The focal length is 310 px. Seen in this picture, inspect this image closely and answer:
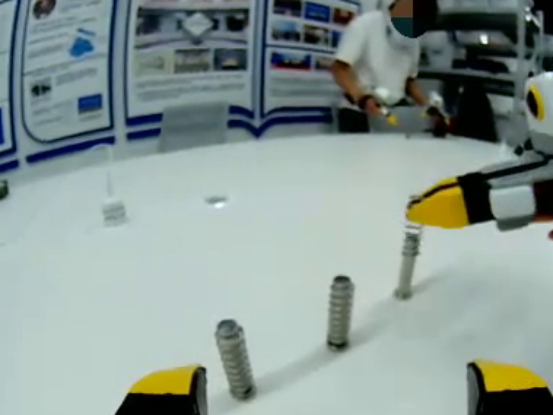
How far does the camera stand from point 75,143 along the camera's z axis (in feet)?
5.748

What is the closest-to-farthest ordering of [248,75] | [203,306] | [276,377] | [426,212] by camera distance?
[276,377] → [426,212] → [203,306] → [248,75]

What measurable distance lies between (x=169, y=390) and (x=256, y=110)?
2391mm

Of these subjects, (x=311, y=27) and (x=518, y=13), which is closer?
(x=518, y=13)

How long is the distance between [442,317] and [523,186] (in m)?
0.128

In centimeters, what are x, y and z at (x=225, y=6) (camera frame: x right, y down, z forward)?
(-43.6, -145.7, 190.9)

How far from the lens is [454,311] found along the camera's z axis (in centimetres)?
22.2

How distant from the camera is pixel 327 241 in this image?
0.363 meters

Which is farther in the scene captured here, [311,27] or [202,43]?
[311,27]

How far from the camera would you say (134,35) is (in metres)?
1.700

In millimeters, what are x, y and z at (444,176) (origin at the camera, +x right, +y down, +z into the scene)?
(401, -81, 667)

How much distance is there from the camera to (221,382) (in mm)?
178

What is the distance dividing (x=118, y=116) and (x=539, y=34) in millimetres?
3416

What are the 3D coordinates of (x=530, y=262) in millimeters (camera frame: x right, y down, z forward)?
(304, 65, 278)

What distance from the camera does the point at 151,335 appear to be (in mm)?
219

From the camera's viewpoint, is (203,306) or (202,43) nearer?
(203,306)

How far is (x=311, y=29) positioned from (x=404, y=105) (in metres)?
1.265

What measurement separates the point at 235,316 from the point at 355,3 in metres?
3.002

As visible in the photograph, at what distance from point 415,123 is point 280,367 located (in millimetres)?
1684

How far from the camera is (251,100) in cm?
228.3

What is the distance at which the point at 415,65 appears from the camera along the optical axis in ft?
4.734

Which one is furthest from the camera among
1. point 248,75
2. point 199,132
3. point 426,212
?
point 248,75

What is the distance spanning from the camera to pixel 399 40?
4.353 ft
